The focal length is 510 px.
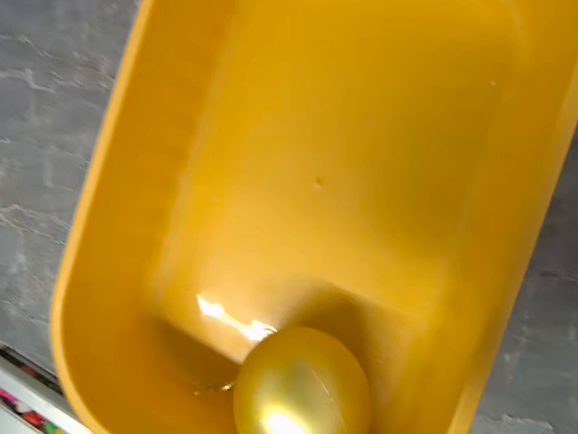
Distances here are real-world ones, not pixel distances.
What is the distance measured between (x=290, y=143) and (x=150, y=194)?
73 millimetres

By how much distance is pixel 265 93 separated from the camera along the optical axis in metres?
0.26

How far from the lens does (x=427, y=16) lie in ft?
0.80

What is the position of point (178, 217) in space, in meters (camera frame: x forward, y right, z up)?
(0.268, -0.060, 0.001)

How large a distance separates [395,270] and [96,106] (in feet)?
0.61

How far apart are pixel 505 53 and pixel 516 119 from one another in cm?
3.0

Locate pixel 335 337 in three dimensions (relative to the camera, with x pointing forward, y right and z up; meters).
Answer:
(0.229, 0.019, -0.048)

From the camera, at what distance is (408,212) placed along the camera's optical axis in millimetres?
245

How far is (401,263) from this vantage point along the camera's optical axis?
0.24m

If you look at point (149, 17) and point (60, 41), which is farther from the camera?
point (60, 41)

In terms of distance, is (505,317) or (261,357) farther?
(261,357)

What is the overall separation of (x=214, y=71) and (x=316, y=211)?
0.09 m

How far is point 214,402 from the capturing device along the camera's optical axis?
0.26 metres

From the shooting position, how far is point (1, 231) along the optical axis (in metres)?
0.30

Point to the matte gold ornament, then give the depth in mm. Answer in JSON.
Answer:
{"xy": [300, 406], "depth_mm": 209}

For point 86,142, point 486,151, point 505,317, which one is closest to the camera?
point 505,317

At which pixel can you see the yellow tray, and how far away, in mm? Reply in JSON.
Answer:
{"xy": [106, 187], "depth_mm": 215}

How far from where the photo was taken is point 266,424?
0.689 feet

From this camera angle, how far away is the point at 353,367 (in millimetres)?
220
